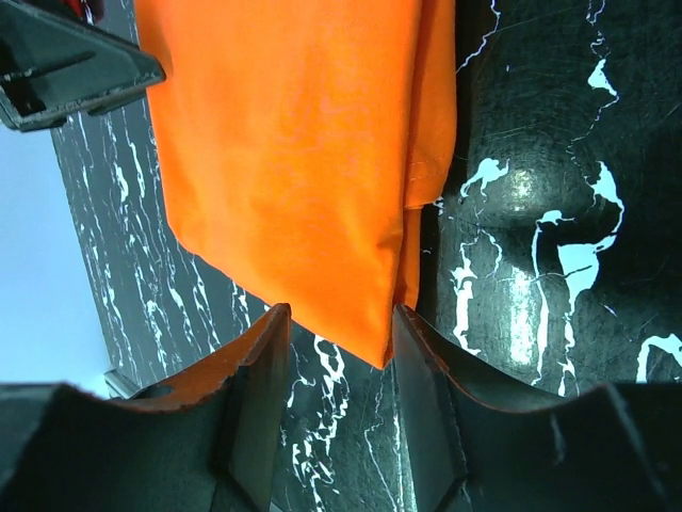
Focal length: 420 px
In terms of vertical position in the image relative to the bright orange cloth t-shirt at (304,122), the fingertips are further down.
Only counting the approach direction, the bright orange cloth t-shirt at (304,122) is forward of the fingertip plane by 8.0 cm.
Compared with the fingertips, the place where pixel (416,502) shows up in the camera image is lower.
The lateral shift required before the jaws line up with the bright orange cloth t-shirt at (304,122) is 1.6 cm to the left.
